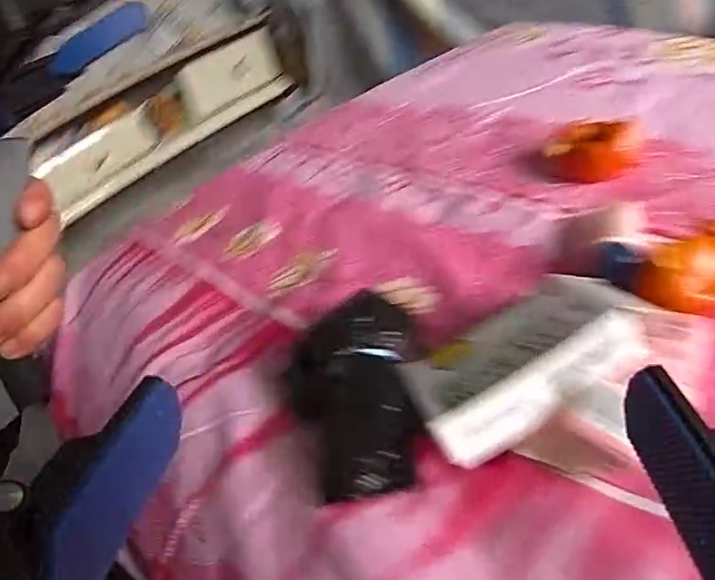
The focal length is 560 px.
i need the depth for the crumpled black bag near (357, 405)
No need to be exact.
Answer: About 11in
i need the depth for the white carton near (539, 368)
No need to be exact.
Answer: About 9in
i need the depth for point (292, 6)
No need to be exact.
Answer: About 88in
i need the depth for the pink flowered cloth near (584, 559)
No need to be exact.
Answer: About 8in
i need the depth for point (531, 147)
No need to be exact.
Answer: About 19in
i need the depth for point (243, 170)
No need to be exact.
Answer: About 24in
